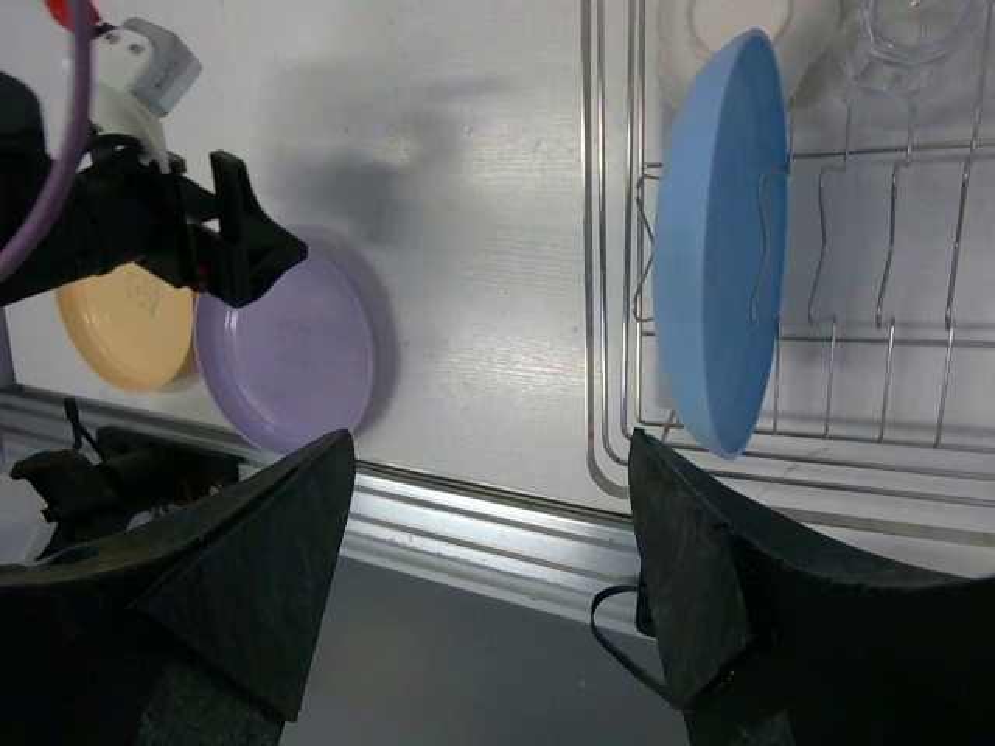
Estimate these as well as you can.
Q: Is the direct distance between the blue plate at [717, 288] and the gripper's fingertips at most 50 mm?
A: nope
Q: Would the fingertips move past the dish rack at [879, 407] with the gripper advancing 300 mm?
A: yep
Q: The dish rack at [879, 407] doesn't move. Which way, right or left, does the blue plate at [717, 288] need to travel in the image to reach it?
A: right
